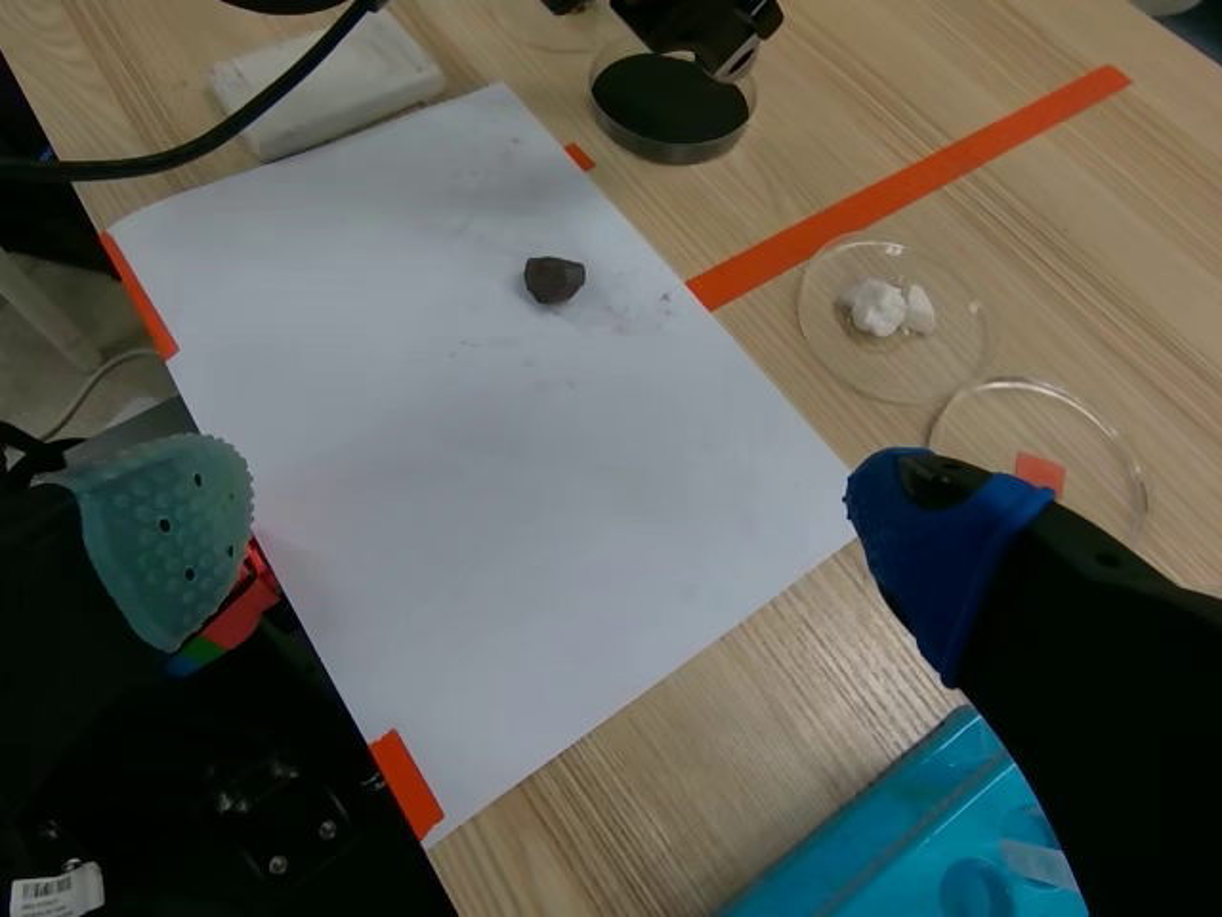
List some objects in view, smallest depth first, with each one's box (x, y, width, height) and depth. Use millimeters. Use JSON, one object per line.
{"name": "blue plastic container", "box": [722, 707, 364, 210], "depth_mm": 240}
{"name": "orange tape strip", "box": [369, 730, 74, 111], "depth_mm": 251}
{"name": "white paper sheet", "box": [113, 86, 737, 756], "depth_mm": 303}
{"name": "orange tape strip", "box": [101, 233, 78, 128], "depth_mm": 318}
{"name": "orange tape strip", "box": [1014, 451, 51, 48], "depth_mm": 324}
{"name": "dark brown rock", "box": [523, 256, 63, 50], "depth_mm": 330}
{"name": "petri dish lid", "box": [928, 376, 223, 170], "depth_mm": 333}
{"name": "white rock", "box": [836, 279, 71, 59], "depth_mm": 338}
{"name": "petri dish lid", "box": [798, 237, 199, 168], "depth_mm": 341}
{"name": "white rock", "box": [903, 285, 33, 49], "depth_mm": 344}
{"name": "orange tape strip", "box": [689, 65, 441, 244], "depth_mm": 367}
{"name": "white rectangular block", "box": [210, 13, 235, 149], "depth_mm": 380}
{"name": "black powder dish", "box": [590, 46, 164, 118], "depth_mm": 397}

